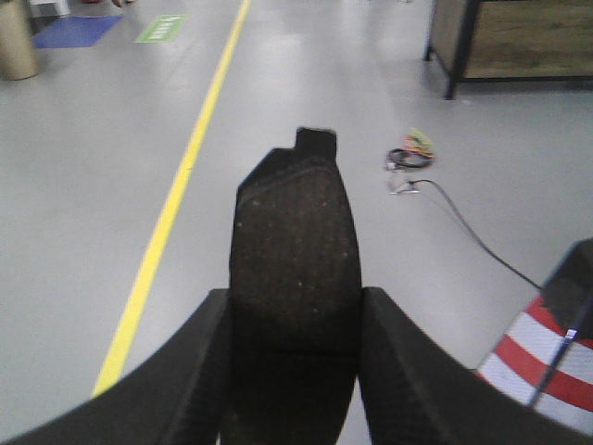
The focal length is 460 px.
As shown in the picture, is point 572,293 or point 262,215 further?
point 572,293

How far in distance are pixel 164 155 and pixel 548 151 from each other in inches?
70.96

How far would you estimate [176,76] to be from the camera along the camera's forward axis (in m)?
2.999

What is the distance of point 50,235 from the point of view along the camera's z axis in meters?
1.753

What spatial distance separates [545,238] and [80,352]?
1589mm

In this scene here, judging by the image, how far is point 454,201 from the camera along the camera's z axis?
1.856 meters

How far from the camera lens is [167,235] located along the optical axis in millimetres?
1721

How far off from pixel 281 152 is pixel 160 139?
91.14 inches

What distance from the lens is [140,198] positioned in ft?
6.302

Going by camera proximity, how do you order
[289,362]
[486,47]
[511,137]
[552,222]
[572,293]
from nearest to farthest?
[289,362], [572,293], [552,222], [511,137], [486,47]

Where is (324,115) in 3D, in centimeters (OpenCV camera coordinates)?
(16.0, -50.5, 250.5)

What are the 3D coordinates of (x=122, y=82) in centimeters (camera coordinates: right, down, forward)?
(-110.4, -79.8, 294.3)

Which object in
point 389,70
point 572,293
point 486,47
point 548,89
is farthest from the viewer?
point 389,70

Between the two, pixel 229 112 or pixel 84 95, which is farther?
pixel 84 95

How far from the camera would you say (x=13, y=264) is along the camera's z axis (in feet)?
5.327

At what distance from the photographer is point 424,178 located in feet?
6.527

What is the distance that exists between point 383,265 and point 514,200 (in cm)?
67.9

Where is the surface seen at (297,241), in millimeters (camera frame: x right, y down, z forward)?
(1, 9, 121)

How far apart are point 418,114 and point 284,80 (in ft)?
2.948

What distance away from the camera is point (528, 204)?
1833mm

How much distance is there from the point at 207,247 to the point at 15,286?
0.637 m

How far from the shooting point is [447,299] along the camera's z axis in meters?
1.454

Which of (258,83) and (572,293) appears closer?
(572,293)
